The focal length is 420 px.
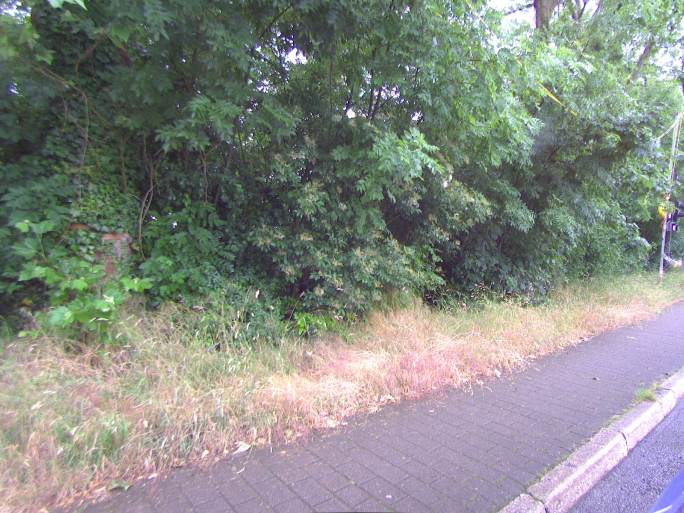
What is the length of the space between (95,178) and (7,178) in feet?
2.14

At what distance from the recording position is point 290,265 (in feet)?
15.6

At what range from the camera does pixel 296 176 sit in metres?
4.56

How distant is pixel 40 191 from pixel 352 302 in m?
3.20

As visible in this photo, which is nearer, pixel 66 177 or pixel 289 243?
pixel 66 177

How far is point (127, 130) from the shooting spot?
13.6ft

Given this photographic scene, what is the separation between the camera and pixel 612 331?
7142 mm

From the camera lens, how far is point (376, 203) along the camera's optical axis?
215 inches

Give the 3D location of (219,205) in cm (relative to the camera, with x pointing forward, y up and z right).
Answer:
(478, 54, -136)

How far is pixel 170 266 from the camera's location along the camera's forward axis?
175 inches

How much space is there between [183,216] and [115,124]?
0.99m

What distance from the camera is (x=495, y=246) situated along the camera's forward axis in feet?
29.4

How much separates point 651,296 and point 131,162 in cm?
1079

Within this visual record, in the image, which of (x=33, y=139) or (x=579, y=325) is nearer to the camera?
(x=33, y=139)

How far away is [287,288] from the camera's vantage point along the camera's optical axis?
20.5ft

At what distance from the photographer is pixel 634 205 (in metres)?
12.0

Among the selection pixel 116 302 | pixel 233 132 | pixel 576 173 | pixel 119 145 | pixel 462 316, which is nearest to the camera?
pixel 116 302

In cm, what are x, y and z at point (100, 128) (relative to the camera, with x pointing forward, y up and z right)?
(399, 113, -221)

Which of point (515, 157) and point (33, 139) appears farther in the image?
point (515, 157)

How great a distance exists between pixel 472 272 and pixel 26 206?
6.93 meters

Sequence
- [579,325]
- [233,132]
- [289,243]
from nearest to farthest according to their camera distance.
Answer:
[233,132], [289,243], [579,325]

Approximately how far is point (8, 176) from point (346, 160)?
3007 millimetres

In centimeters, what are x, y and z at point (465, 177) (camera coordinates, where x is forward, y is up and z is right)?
(715, 130, 212)
